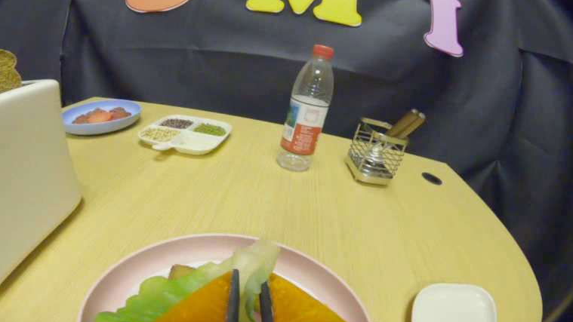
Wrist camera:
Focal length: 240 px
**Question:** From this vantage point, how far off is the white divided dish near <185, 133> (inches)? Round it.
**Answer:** 17 in.

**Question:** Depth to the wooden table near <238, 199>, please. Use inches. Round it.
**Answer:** 12 in.

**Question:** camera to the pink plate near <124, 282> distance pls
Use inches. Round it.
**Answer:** 5 in.

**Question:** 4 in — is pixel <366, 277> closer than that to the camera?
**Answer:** No.

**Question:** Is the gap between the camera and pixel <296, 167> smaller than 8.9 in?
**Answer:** No.

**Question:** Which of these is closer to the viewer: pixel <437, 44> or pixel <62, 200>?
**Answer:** Pixel <62, 200>.

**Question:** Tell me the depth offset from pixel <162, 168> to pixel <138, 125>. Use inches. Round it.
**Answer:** 5 in.

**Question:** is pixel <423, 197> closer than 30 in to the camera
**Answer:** Yes.

